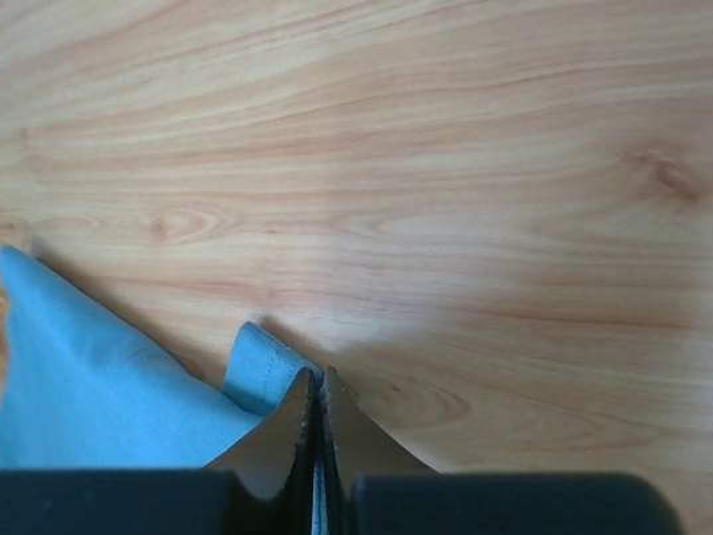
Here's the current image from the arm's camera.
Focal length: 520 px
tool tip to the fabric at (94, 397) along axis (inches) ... 0.9
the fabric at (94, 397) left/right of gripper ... left
